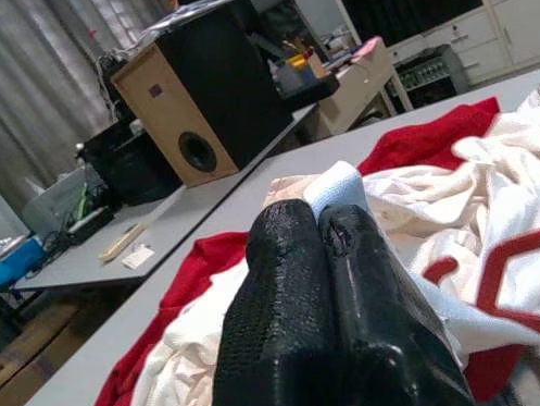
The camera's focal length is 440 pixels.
distance from camera to point (349, 106), in centimeters? No need to be exact. -> 130
Report the depth value at point (407, 210). Give it in centimeters. No need to be exact. -> 30
how far apart point (407, 210) and point (231, 243)
Give it in centimeters. No need to be exact. -> 21
Depth of point (216, 156) from the viewer, in centimeters? No need to be exact. -> 100
How far does point (231, 243) lie from the point of view of this shot, in centimeters? No need to be exact. -> 46
how far apart point (337, 114) and point (471, 195)
Give it in centimeters. No need to be exact. -> 98
